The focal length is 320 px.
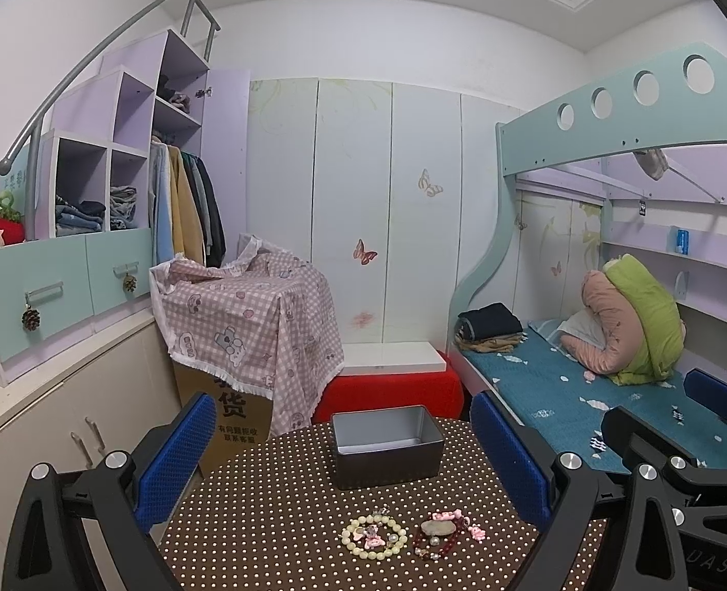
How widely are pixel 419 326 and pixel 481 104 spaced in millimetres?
1379

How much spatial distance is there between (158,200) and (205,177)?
0.399m

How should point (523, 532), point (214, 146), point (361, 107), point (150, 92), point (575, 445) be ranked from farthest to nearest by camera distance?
point (361, 107) > point (214, 146) > point (150, 92) > point (575, 445) > point (523, 532)

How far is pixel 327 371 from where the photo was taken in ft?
4.568

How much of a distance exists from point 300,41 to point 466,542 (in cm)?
211.5

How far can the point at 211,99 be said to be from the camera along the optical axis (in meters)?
1.320

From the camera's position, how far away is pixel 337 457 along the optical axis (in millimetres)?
357

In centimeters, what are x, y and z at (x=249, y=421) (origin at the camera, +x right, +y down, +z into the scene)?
(-40.3, 44.9, 102.0)

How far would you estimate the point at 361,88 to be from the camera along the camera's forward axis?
1.478 m

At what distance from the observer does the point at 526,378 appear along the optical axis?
1.243 meters

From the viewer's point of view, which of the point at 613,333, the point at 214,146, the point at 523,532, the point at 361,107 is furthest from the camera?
the point at 361,107

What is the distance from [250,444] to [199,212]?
3.301 feet

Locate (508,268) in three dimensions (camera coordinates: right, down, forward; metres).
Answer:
(0.856, -0.164, 1.742)

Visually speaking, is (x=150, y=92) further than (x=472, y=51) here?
No

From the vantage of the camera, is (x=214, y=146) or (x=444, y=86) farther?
(x=444, y=86)

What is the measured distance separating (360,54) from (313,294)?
1.387 meters

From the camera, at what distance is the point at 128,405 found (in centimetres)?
69.0

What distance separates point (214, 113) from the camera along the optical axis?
1.348 m

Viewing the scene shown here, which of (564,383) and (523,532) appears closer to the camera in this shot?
(523,532)

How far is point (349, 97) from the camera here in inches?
58.48

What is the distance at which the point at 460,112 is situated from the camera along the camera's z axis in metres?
1.540

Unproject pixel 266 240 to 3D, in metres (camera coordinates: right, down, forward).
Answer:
(-0.510, -0.290, 1.607)

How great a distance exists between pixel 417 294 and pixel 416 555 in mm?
1535
